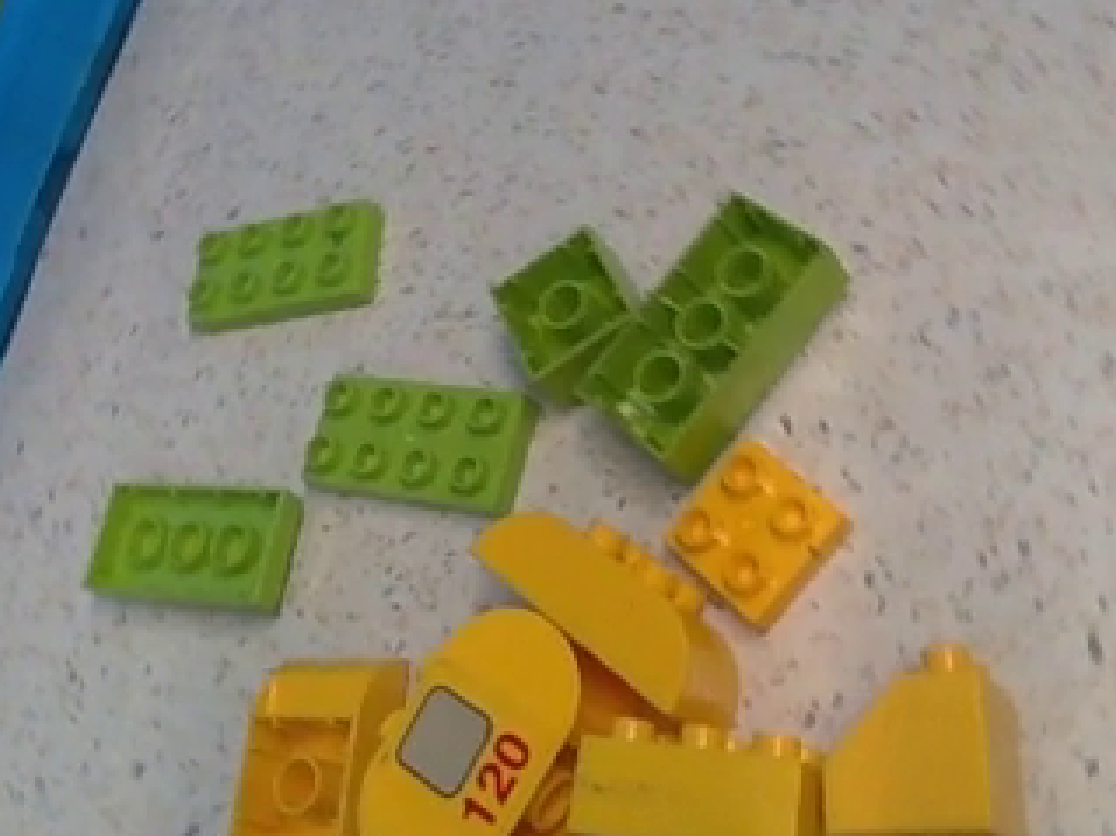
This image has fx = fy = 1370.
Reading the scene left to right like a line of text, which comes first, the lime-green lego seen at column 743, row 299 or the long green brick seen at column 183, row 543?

the long green brick

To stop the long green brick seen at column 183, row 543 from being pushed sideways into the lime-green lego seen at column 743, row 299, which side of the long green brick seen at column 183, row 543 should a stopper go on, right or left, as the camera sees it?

right

